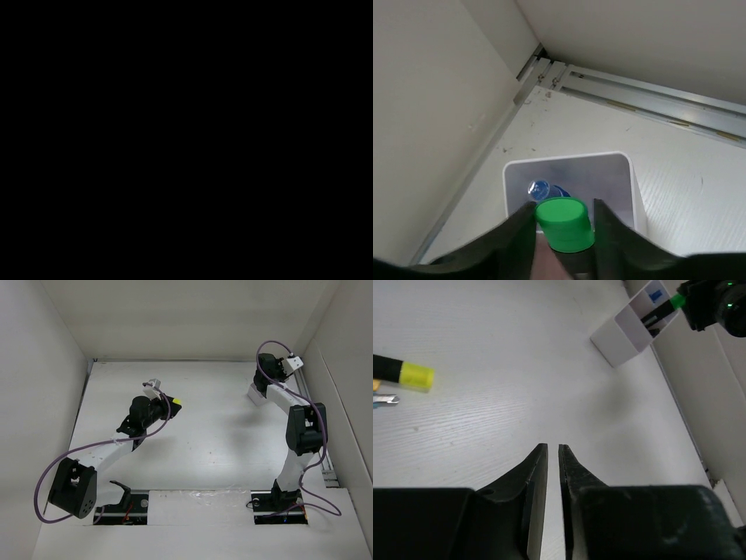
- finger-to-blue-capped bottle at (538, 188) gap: 2 in
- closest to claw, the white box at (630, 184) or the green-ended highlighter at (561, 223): the green-ended highlighter
